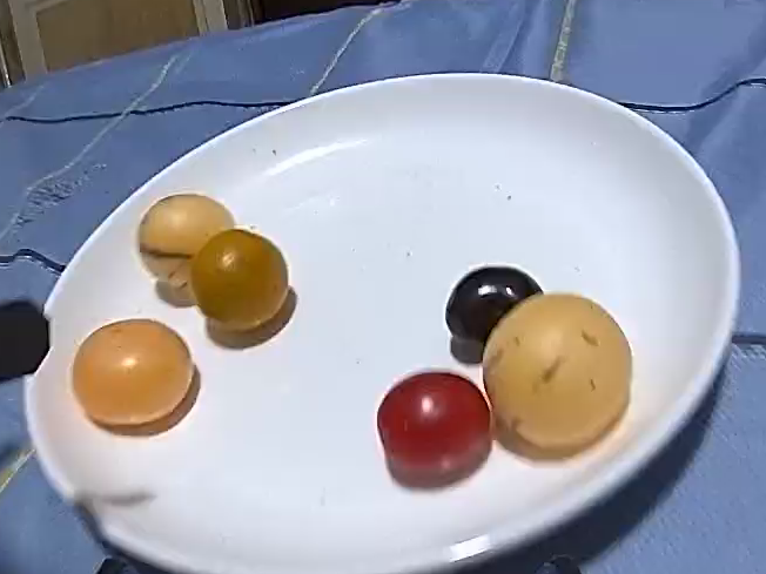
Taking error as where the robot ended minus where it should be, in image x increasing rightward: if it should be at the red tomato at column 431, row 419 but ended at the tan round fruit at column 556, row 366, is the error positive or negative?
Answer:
positive
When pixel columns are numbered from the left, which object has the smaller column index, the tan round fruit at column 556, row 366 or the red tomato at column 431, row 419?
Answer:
the red tomato
